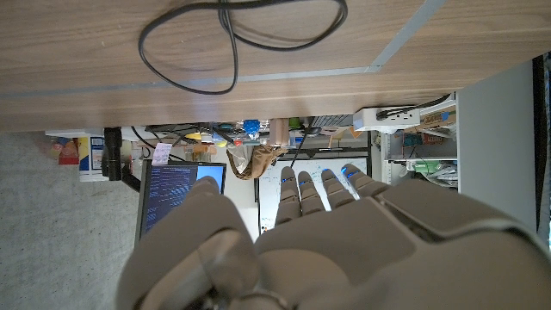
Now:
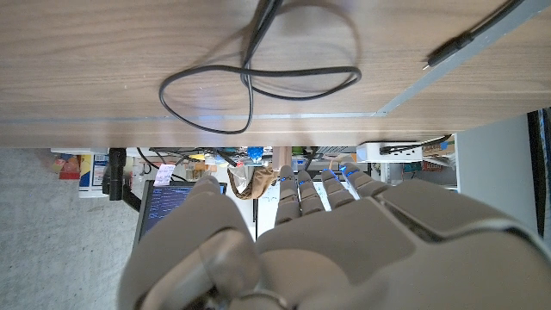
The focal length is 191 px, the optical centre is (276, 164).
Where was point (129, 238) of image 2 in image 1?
[134, 221]
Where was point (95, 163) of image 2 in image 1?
[93, 146]
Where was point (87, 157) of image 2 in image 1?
[84, 140]
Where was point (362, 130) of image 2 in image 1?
[358, 92]
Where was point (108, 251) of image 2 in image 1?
[116, 233]
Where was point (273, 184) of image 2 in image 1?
[273, 164]
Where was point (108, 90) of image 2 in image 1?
[85, 49]
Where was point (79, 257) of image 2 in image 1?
[88, 239]
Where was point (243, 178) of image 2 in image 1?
[242, 158]
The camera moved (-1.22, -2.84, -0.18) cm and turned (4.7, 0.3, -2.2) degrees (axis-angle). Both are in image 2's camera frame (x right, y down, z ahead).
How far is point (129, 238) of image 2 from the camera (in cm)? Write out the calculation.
Match in image 1: (134, 221)
Lens distortion: small, but non-square pixels can throw off triangulation
Depth by eye: about 138.1 cm
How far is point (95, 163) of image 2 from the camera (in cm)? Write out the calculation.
Match in image 1: (93, 146)
Lens distortion: small
Without the rotation = (93, 146) rotated by (-4.7, -0.3, 2.2) degrees = (93, 155)
Parallax in y = 155 - 163 = -8 px, too small to triangulate
Depth by eye: about 86.8 cm
